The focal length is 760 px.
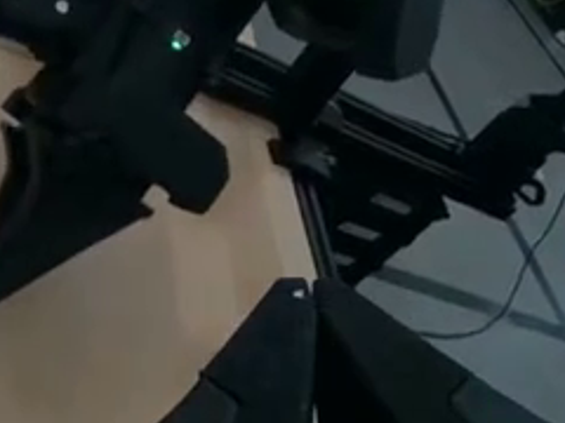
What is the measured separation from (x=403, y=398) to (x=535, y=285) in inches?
110.63

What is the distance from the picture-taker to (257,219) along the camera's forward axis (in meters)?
0.537

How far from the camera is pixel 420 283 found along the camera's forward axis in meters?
2.312

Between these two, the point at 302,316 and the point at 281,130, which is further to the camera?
the point at 281,130

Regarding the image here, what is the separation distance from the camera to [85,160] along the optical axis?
30.1cm

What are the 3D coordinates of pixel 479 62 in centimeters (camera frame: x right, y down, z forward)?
(101.0, -77.5, 395.7)

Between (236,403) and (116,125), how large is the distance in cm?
23.6

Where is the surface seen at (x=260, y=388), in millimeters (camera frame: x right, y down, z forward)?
(-2, 17, 72)

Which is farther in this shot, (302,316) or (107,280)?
(107,280)

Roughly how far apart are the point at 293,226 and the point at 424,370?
18.97 inches

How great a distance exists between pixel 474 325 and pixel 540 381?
9.94 inches

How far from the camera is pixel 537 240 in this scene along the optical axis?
118.66 inches

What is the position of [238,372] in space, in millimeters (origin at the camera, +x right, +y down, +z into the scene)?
(-4, 16, 76)

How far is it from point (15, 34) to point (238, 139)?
0.300m

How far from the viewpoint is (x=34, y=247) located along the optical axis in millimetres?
307

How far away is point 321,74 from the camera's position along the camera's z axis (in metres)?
0.620

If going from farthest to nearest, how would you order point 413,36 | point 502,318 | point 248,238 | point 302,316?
1. point 502,318
2. point 248,238
3. point 413,36
4. point 302,316

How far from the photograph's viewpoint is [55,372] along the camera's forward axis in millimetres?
355

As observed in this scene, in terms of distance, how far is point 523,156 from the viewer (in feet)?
2.403

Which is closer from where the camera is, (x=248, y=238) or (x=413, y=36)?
(x=413, y=36)

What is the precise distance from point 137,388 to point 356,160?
0.366 m

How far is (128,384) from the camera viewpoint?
37.7 cm

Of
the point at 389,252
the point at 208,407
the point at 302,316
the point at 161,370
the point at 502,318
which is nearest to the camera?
the point at 208,407
